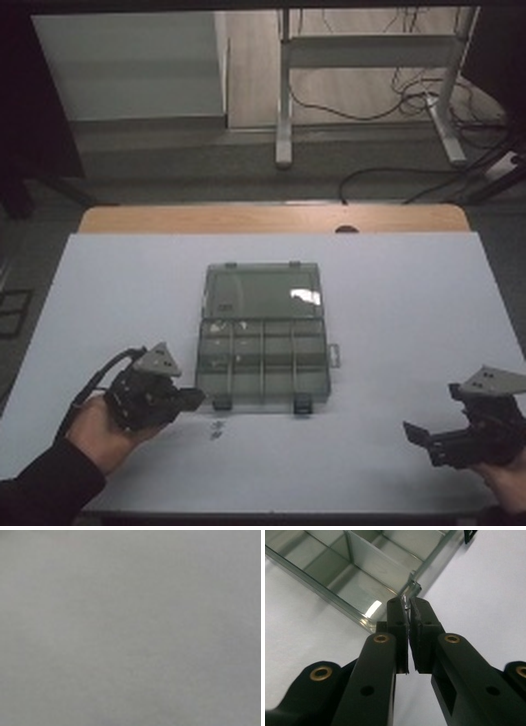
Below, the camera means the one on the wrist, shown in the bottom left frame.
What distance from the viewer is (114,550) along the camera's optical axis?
207mm

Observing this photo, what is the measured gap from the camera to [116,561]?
0.204 metres

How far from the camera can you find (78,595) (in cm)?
19.3

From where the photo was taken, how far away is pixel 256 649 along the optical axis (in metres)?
0.182

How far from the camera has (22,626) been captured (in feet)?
0.603

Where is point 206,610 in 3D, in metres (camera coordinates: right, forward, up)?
(0.034, 0.191, 0.008)

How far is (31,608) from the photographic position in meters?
0.189

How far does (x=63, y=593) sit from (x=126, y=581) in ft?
0.105

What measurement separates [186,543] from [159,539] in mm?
14

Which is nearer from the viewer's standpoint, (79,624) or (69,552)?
(79,624)

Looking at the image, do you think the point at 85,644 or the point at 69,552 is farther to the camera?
the point at 69,552

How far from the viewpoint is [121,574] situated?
0.200m

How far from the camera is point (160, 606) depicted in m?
0.192

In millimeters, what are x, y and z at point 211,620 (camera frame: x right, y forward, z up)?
(36, 188, 3)

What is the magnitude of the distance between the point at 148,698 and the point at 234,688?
0.036m

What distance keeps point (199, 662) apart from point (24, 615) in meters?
0.084

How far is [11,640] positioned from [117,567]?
0.066 meters

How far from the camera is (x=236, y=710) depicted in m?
0.168

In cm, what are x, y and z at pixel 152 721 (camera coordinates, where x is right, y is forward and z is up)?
(0.8, 16.4, -3.8)

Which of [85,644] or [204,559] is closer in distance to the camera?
[85,644]

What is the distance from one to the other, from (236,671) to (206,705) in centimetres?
2.1
